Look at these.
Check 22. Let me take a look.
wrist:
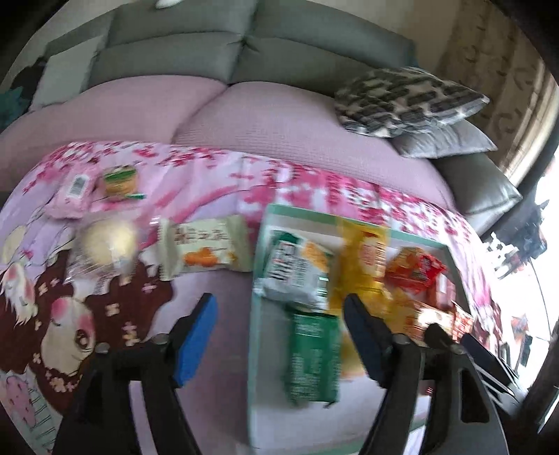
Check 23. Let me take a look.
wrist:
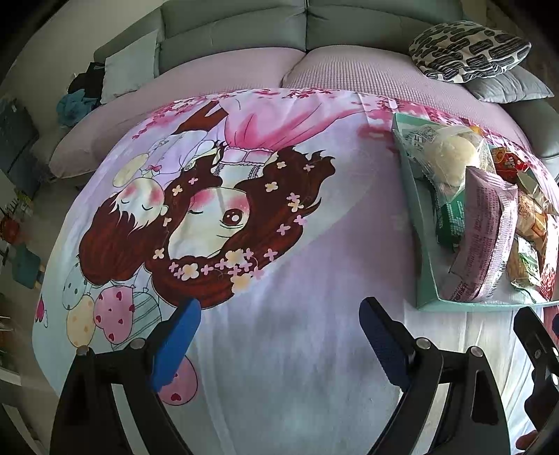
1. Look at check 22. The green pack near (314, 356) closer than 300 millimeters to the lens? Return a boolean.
True
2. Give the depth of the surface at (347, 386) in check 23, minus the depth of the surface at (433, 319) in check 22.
-47 millimeters
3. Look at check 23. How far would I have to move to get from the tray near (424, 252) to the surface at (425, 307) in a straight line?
40 millimeters
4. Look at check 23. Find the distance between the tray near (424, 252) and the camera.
124 millimeters
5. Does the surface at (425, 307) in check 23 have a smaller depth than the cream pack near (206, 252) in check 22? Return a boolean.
True
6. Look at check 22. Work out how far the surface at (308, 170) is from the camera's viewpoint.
322 millimeters
